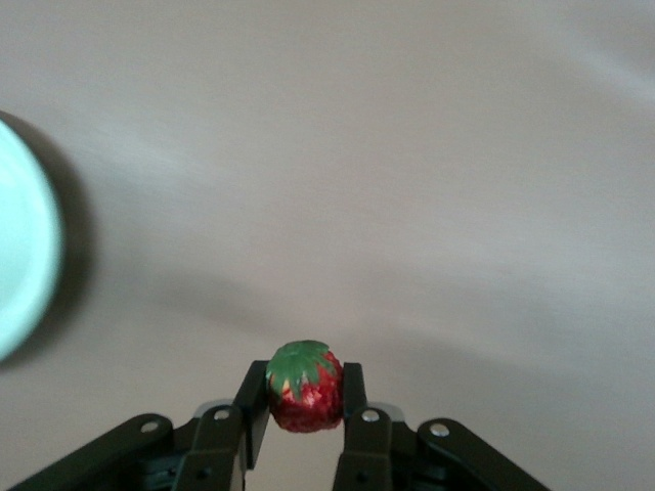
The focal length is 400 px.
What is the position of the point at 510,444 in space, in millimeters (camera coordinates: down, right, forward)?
(144, 133, 292)

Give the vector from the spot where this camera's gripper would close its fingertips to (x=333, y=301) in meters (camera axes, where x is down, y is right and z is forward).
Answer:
(-0.025, 0.012, 0.121)

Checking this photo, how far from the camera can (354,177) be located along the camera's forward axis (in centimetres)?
28.1

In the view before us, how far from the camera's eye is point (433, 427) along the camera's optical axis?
111mm

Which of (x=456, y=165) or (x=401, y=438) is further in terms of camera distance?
(x=456, y=165)

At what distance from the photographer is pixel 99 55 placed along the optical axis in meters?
0.278

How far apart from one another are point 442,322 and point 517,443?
0.108 meters

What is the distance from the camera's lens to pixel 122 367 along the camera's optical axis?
11.34 inches

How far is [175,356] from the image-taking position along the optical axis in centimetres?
28.8

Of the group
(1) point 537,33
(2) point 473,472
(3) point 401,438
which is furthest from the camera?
(1) point 537,33

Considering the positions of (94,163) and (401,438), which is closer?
(401,438)

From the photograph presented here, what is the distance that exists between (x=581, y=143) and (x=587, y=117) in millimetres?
19

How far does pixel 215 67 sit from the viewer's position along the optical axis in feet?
0.912

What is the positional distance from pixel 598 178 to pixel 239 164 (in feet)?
0.840

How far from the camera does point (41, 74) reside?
0.278 m

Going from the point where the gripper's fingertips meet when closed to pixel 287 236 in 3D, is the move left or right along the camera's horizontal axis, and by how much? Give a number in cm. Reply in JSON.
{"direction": "left", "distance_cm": 2.1}

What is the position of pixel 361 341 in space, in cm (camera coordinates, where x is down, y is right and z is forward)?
(6.6, 2.2, 28.7)

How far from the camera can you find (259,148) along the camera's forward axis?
0.281 metres

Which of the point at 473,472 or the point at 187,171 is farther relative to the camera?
the point at 187,171

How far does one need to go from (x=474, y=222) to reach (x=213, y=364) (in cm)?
21.5

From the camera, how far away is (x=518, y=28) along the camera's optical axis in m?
0.276

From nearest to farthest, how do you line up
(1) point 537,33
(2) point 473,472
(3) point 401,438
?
1. (2) point 473,472
2. (3) point 401,438
3. (1) point 537,33

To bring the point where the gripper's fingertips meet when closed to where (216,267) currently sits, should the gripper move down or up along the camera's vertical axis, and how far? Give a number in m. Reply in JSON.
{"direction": "up", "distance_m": 0.050}

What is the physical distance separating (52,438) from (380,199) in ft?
0.974

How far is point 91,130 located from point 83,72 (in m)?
0.041

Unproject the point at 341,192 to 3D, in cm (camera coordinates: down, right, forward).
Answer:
(-4.1, 0.7, 28.2)

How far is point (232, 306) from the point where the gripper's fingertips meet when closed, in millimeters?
137
